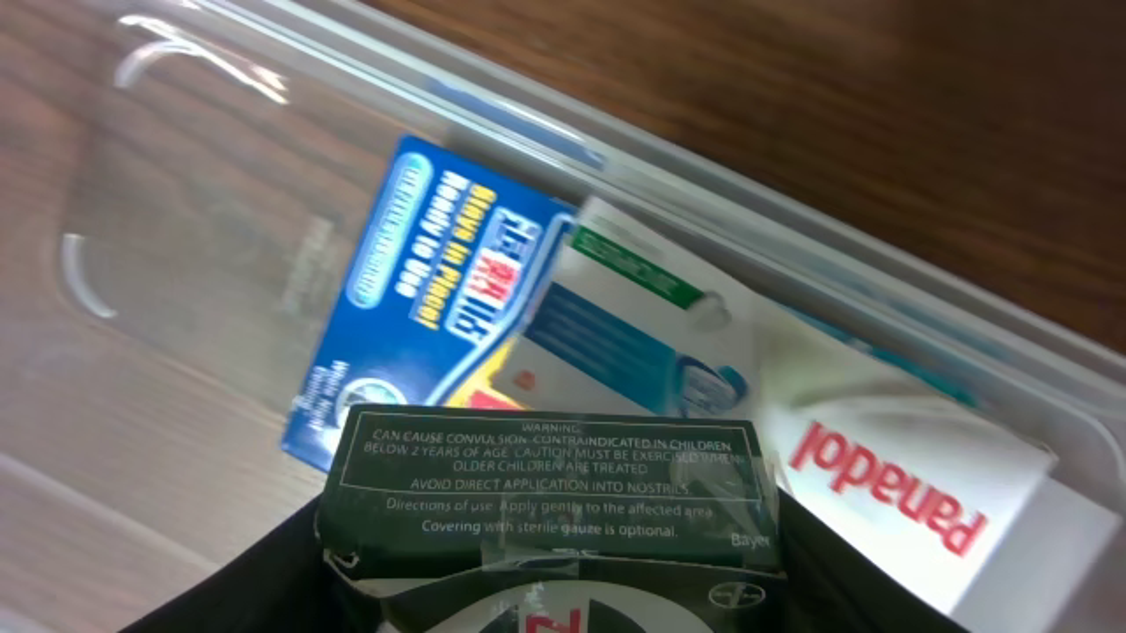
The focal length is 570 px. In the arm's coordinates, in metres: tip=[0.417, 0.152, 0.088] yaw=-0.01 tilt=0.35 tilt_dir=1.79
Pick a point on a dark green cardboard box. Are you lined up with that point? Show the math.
Dark green cardboard box: pixel (555, 475)
Where the gripper would land: (556, 523)
Offset right in the image ≈ 0.001 m
Offset up in the image ≈ 0.014 m
Image right, in the arm's axes = (cos(yaw), sin(yaw)) = (cos(-0.01), sin(-0.01)) = (1.000, -0.010)
Image up, in the arm's axes = (-sin(yaw), cos(yaw)) = (0.010, 1.000)
Move = offset right × image right + offset up × image up = 0.001 × (1.000, -0.010) + 0.014 × (0.010, 1.000) = (0.001, 0.014) m
Target = tip + move = (0.417, 0.152) + (0.001, 0.014) = (0.418, 0.166) m
Distance to move = √(0.001² + 0.014²) = 0.014 m
Lined up (within 0.02 m)? 0.014 < 0.02, so yes
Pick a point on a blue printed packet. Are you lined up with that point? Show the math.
Blue printed packet: pixel (414, 289)
Where the gripper would land: (556, 523)
Offset right in the image ≈ -0.043 m
Offset up in the image ≈ 0.036 m
Image right, in the arm's axes = (cos(yaw), sin(yaw)) = (cos(-0.01), sin(-0.01)) = (1.000, -0.010)
Image up, in the arm's axes = (-sin(yaw), cos(yaw)) = (0.010, 1.000)
Move = offset right × image right + offset up × image up = -0.043 × (1.000, -0.010) + 0.036 × (0.010, 1.000) = (-0.043, 0.036) m
Target = tip + move = (0.417, 0.152) + (-0.043, 0.036) = (0.374, 0.188) m
Distance to move = √((-0.043)² + 0.036²) = 0.056 m
Lined up (within 0.02 m)? 0.056 ≥ 0.02, so no
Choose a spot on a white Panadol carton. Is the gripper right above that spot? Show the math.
White Panadol carton: pixel (898, 484)
Where the gripper would land: (556, 523)
Offset right in the image ≈ 0.071 m
Offset up in the image ≈ -0.004 m
Image right, in the arm's axes = (cos(yaw), sin(yaw)) = (cos(-0.01), sin(-0.01)) = (1.000, -0.010)
Image up, in the arm's axes = (-sin(yaw), cos(yaw)) = (0.010, 1.000)
Move = offset right × image right + offset up × image up = 0.071 × (1.000, -0.010) + (-0.004) × (0.010, 1.000) = (0.071, -0.005) m
Target = tip + move = (0.417, 0.152) + (0.071, -0.005) = (0.488, 0.147) m
Distance to move = √(0.071² + (-0.005)²) = 0.071 m
Lined up (within 0.02 m)? 0.071 ≥ 0.02, so no
